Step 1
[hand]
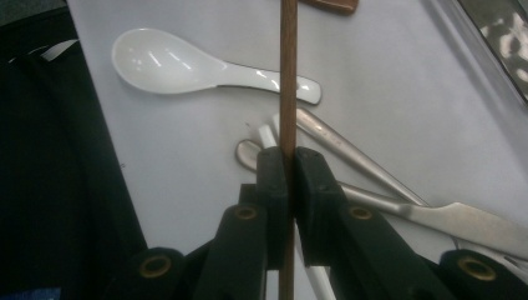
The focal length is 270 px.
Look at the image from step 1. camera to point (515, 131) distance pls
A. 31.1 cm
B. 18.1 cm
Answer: B
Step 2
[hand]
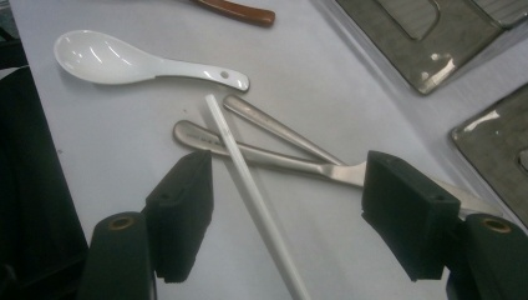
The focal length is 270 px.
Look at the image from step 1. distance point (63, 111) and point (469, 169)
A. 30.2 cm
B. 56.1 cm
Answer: A
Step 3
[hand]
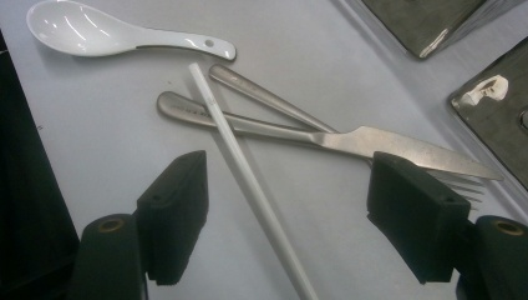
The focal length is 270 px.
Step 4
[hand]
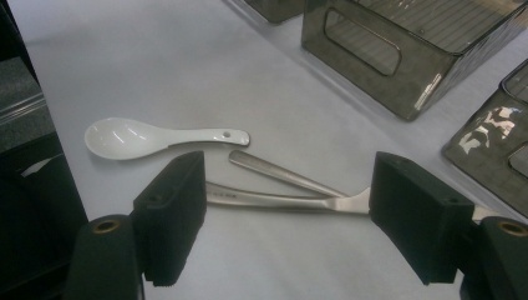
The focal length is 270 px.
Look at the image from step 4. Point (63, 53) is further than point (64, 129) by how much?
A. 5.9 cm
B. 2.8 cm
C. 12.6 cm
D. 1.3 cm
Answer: A
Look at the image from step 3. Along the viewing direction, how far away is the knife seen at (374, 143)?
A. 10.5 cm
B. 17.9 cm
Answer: B
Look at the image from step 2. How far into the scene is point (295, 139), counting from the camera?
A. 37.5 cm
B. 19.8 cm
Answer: B
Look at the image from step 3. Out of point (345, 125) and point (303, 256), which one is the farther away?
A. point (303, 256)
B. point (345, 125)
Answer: B
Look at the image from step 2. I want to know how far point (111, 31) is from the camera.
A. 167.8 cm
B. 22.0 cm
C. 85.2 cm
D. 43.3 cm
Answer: B
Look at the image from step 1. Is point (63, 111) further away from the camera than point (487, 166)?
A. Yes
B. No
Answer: A
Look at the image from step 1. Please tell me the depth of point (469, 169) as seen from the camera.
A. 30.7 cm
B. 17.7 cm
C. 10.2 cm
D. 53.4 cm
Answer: B
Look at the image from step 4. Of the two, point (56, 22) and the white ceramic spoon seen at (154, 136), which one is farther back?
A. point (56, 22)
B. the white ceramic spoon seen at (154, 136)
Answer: A
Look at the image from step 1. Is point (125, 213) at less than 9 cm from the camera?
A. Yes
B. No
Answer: B
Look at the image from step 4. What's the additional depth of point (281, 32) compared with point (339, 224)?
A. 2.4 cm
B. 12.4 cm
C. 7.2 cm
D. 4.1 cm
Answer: B
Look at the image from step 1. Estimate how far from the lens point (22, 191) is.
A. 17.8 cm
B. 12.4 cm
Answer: A
